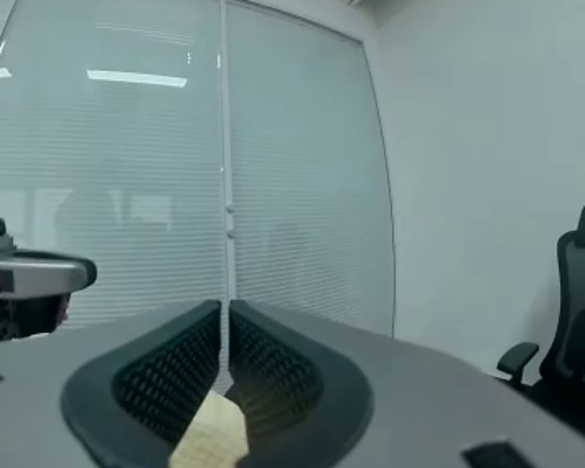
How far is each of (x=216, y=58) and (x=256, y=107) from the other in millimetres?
317

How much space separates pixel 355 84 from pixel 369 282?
4.020ft

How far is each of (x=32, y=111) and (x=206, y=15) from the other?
969mm

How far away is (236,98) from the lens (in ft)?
3.355

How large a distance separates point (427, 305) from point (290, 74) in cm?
156.7

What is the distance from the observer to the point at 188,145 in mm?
916

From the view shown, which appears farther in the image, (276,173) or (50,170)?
(276,173)

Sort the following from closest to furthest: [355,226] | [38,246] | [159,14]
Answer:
1. [38,246]
2. [159,14]
3. [355,226]

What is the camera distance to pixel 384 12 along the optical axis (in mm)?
1537

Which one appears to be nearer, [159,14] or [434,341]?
[159,14]

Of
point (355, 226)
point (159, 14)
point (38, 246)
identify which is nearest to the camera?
point (38, 246)

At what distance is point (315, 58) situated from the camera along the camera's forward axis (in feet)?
4.206

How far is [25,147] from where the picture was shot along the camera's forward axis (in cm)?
55.3

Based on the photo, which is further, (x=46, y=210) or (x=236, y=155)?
(x=236, y=155)

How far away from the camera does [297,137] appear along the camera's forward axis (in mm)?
1207

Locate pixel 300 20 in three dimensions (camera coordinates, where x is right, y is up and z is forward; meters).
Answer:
(0.121, 1.311, 1.231)

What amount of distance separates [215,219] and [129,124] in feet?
1.752

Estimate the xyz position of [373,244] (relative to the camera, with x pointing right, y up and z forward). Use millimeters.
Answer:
(476, -69, 1507)

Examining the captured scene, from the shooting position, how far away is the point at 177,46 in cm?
85.1

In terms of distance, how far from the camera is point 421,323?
5.059 feet

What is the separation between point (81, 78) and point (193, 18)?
640mm

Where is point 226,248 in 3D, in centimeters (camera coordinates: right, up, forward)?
(-27.0, -6.3, 101.9)

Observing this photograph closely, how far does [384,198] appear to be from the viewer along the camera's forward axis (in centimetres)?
156.7
